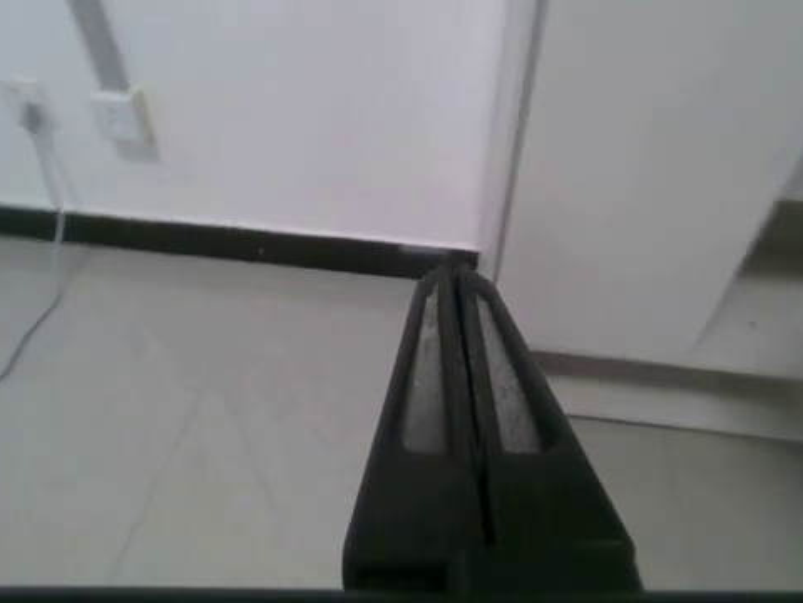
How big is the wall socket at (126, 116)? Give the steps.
Real span ≈ 6.9 cm
Endpoints: (96, 118), (148, 116)
Span in pixels = √((148 - 96)² + (118 - 116)²) = 52 px
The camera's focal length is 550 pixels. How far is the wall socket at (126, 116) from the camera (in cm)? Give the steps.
Distance from the camera = focal length · real span / span in pixels = 550 · 6.9 / 52 = 73.0 cm
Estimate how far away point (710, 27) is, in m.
0.38
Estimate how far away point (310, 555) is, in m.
0.58
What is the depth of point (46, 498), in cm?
61.8
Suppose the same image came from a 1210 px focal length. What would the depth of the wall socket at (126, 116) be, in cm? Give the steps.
Distance from the camera = focal length · real span / span in pixels = 1210 · 6.9 / 52 = 160.6 cm
